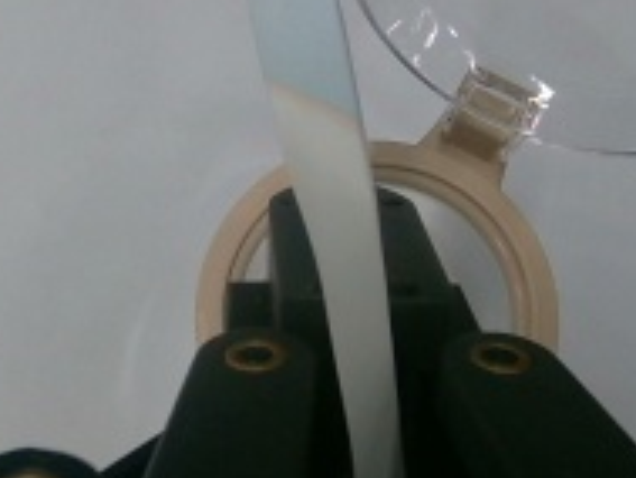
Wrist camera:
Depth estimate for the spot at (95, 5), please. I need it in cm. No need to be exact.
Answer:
28
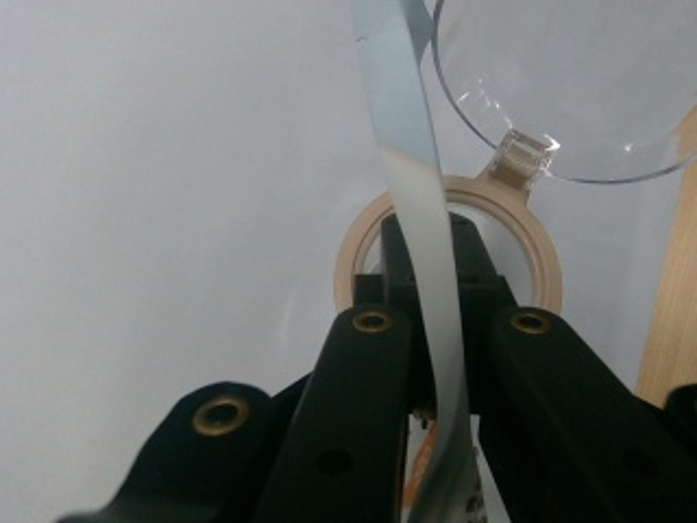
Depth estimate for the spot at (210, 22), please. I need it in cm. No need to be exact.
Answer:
30
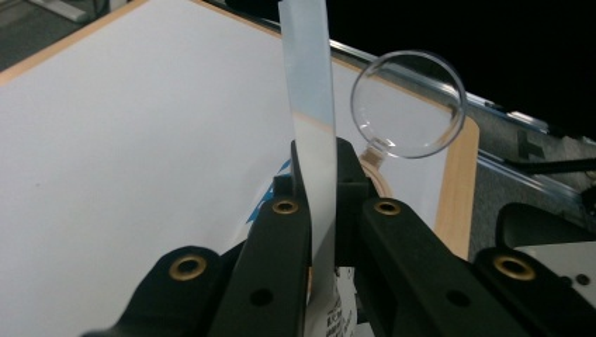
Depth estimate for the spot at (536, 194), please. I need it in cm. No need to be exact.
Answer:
124
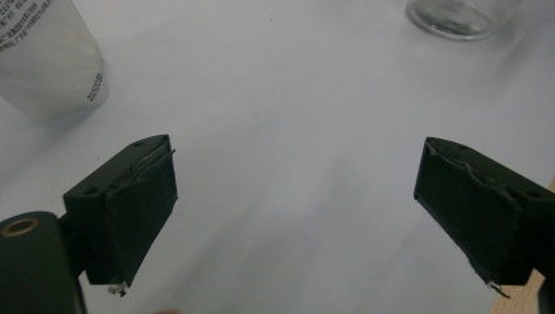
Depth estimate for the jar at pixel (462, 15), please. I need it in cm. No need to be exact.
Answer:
23
